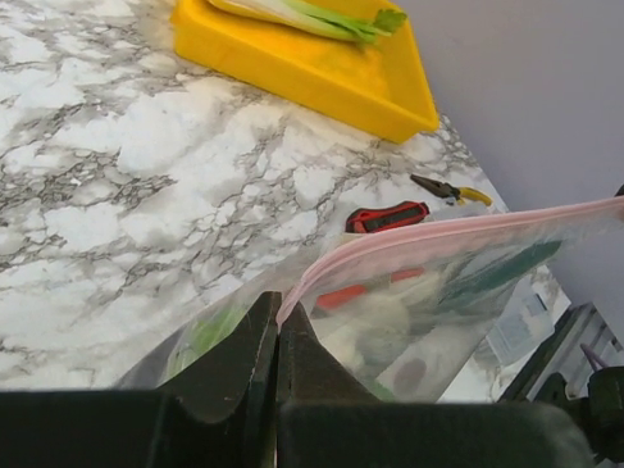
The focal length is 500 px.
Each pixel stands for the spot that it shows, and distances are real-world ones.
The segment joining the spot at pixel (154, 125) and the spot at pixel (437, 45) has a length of 57.7 cm.
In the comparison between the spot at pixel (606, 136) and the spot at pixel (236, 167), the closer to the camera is the spot at pixel (236, 167).
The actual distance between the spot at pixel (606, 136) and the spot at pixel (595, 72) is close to 9.4 cm.
